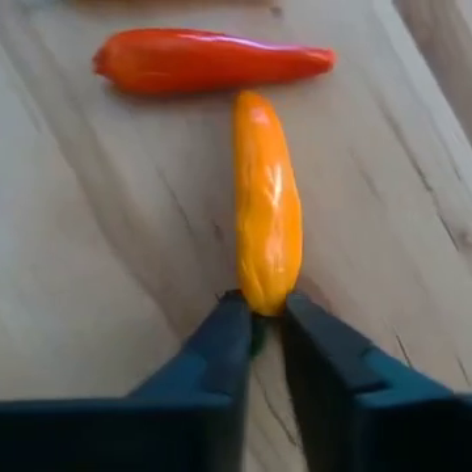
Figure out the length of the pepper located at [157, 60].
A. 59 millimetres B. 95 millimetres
A.
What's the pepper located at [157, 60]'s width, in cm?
1.3 centimetres
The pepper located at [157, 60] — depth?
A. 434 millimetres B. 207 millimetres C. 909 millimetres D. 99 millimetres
D.
